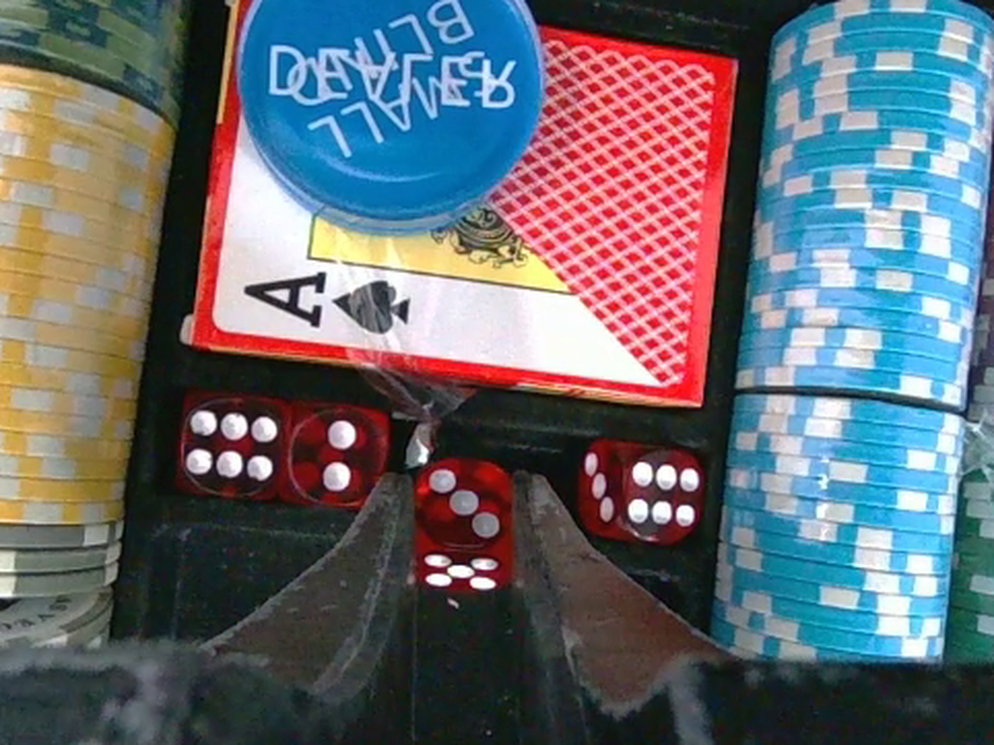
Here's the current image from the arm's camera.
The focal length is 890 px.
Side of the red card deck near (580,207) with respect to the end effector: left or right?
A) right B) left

A

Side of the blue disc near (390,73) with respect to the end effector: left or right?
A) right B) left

B

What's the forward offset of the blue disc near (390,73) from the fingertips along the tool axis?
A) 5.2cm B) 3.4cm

A

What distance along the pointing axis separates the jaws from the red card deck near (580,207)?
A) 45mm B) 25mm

A

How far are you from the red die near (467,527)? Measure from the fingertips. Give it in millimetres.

5mm

